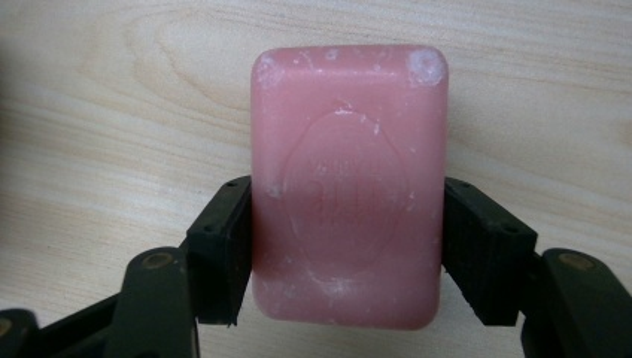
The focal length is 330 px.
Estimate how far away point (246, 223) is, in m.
0.079
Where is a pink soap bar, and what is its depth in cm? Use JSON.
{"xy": [349, 100], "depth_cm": 6.8}
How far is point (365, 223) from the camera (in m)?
0.072
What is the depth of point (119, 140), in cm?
12.0
